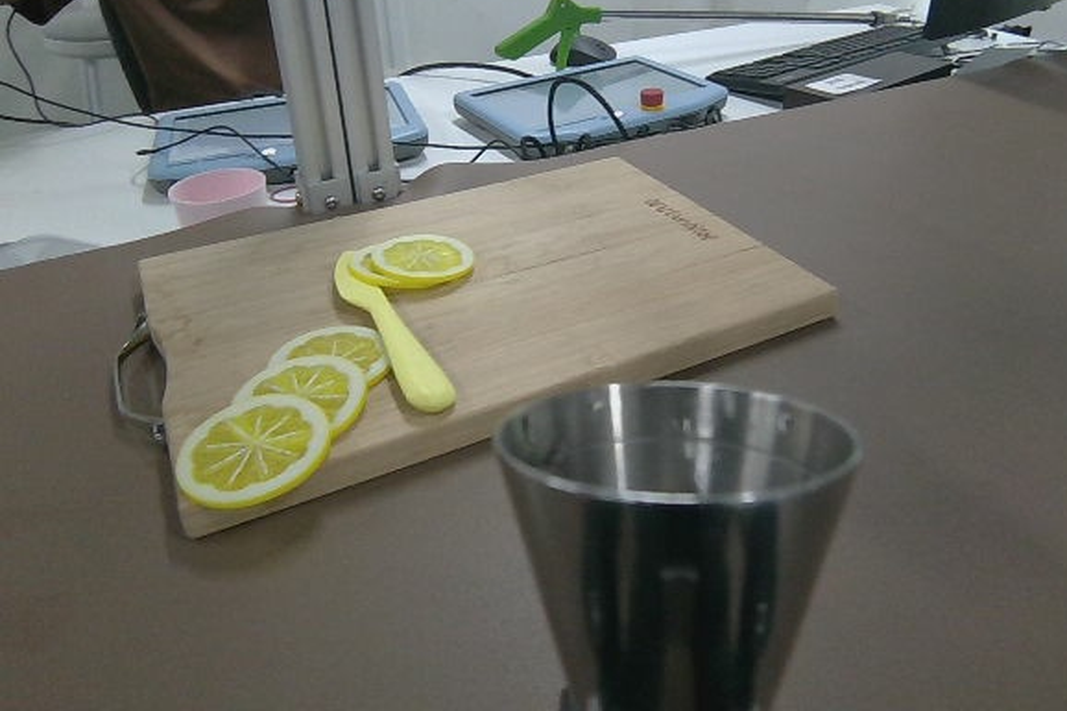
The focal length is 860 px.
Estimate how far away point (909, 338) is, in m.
0.45
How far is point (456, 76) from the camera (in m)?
1.28
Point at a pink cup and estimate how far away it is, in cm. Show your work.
Location: (207, 194)
Edge pixels: (174, 204), (265, 180)
Size in the image = sqrt((265 - 174)^2 + (204 - 180)^2) = 94 px
Actual size: about 7.4 cm
Depth = focal length * actual size / size in the image = 860 * 7.4 / 94 = 67.7 cm
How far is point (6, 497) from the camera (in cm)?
35.5
